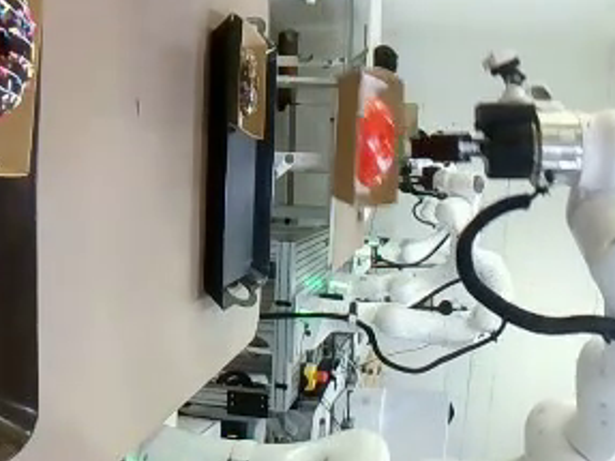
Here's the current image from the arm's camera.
(1) From where the camera stands, is the surface at (245,361) or the surface at (198,144) closer?
Solution: surface at (198,144)
(2) How far off is the surface at (294,269) from whoever took this picture, in feet? Digits only.
Solution: 9.4
(3) Not the pixel distance, the real one: how far is the surface at (97,329) from the surface at (198,144), in feet? Digits only.
Solution: 1.1
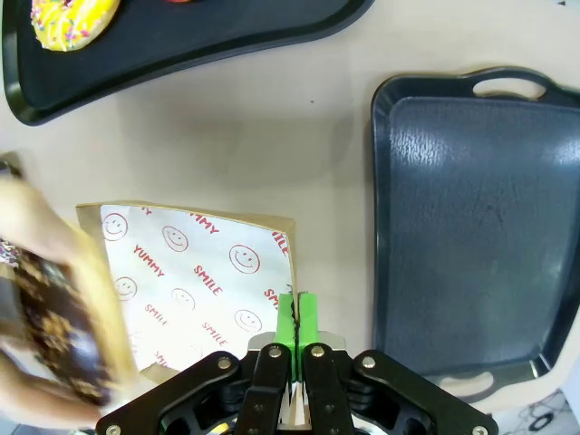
(4) From where the camera stands, is the empty black tray at (480,226) or the lifted empty box at (195,272) closer?
Solution: lifted empty box
(5) How far off is the surface at (457,69) from whoever took this picture, in feet? Digits only.
Solution: 0.9
(6) Not the pixel distance, the real one: how far is the empty black tray at (480,226) from the surface at (144,142), in feet? Digits only.
Solution: 1.2
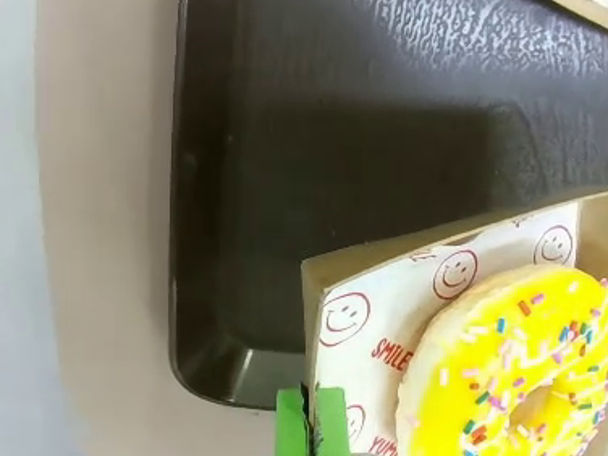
(7) From where the camera stands, is the surface at (75,23) or the surface at (510,358) closer?
Solution: surface at (510,358)
(8) How far off is the surface at (301,442) from whoever took this picture, in feet? Digits only.
Solution: 0.4
(9) Not the pixel distance, the real one: how far is the surface at (490,118) from the surface at (198,401), in feet? Digits only.
Solution: 0.7
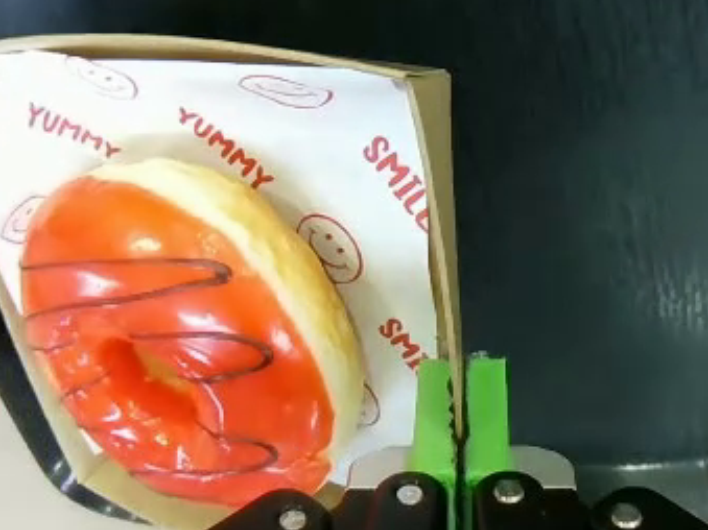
(10) From where the camera stands, is the surface at (577,128) or the red donut at (184,341) closer?
Solution: red donut at (184,341)
(11) How far off is the surface at (69,132) from whoever took this picture, in feet? Digits only.
Solution: 0.5
(12) Not the pixel distance, the real one: how far is the surface at (577,128) from the red donut at (184,341), in feet? Digits only.
Solution: 0.4
